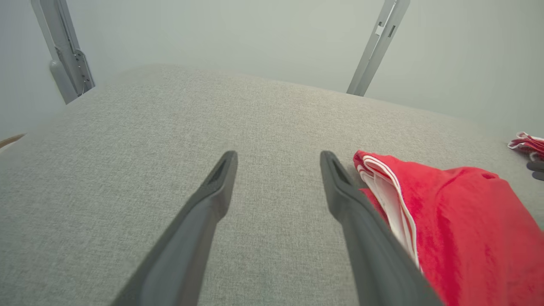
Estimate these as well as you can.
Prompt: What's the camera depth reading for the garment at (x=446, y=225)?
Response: approx. 18.0 centimetres

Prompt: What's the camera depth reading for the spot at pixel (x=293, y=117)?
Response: approx. 32.5 centimetres

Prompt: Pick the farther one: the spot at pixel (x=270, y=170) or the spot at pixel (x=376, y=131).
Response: the spot at pixel (x=376, y=131)

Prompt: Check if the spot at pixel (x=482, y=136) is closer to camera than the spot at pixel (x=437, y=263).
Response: no

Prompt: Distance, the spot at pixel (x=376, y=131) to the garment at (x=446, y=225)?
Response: approx. 18.4 centimetres

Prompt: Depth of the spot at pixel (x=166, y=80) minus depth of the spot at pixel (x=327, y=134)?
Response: approx. 6.2 centimetres

